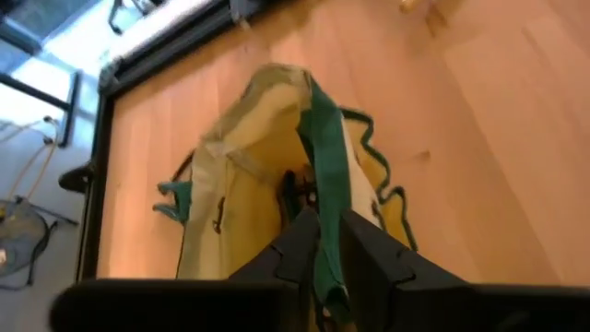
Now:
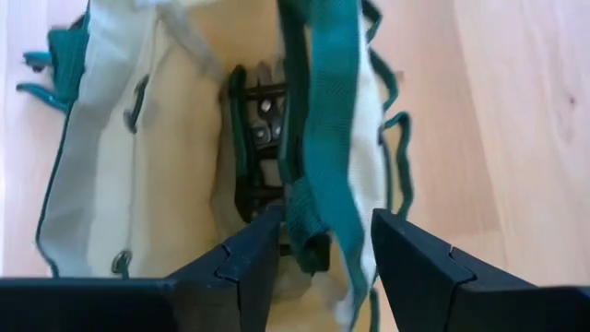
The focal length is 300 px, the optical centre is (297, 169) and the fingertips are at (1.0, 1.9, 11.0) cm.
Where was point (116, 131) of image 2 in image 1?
[209, 234]
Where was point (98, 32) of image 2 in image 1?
[196, 180]
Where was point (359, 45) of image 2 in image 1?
[346, 151]
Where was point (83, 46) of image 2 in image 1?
[189, 189]
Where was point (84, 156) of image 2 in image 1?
[193, 251]
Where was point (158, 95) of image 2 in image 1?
[231, 206]
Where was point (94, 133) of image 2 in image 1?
[197, 237]
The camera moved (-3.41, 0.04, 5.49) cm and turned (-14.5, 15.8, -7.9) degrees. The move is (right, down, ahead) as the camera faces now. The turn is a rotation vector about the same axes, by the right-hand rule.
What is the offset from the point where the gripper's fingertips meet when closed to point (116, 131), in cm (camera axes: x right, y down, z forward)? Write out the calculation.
Match in image 1: (209, 234)
Lens distortion: small, but there's too little parallax to triangulate reliably
Estimated depth: about 11.6 cm
Right of the camera = (x - centre x) * depth / focal length = (116 - 297) * 11.6 / 300 = -7.0 cm
Down from the camera = (y - centre y) * depth / focal length = (131 - 169) * 11.6 / 300 = -1.5 cm
Offset = (right, down, depth) - fingertips = (-7.0, -1.5, 11.6) - (1.0, 1.9, 11.0) = (-8.0, -3.4, 0.6) cm
Between the fingers? no
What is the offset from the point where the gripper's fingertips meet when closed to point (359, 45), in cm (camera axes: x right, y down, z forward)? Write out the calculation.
Match in image 1: (346, 151)
Lens distortion: small
Without the rotation = (346, 151) rotated by (14.5, -15.8, 7.9) degrees = (270, 74)
Disparity in x = 270 - 359 = -89 px
Pixels from centre = 270 - 297 = -27 px
Depth = (focal length * move right - pixels from centre * move ahead) / disparity = (300 * (-3.41) - (-27) * 5.49) / (-89) = (-1023 - (-148.23)) / (-89) = -874.77 / (-89) = 9.8 cm
Right of the camera = (x - centre x) * depth / focal length = (359 - 297) * 9.8 / 300 = 2.0 cm
Down from the camera = (y - centre y) * depth / focal length = (45 - 169) * 9.8 / 300 = -4.1 cm
Offset = (right, down, depth) - fingertips = (2.0, -4.1, 9.8) - (1.0, 1.9, 11.0) = (1.0, -6.0, -1.2) cm
Between the fingers? no
